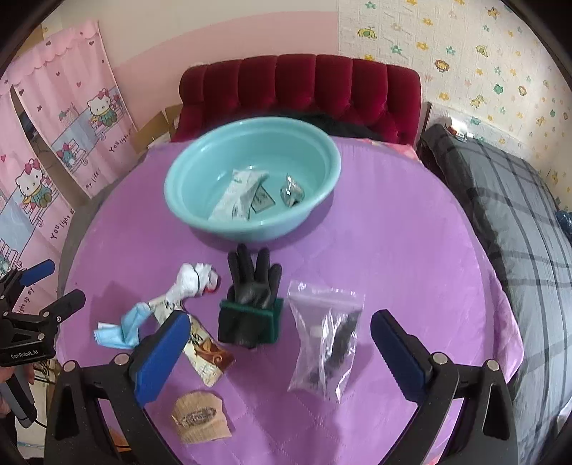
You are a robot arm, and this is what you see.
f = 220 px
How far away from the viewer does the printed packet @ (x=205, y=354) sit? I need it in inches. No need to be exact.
9
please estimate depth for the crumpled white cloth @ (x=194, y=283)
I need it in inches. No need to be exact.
11
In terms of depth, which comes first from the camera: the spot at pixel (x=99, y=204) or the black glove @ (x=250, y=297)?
black glove @ (x=250, y=297)
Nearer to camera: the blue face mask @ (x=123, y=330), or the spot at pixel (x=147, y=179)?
blue face mask @ (x=123, y=330)
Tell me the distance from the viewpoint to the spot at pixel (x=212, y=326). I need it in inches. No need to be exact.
11
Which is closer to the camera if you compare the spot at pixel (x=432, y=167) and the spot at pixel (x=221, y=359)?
spot at pixel (x=221, y=359)
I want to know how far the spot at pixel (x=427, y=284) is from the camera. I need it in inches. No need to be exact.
11
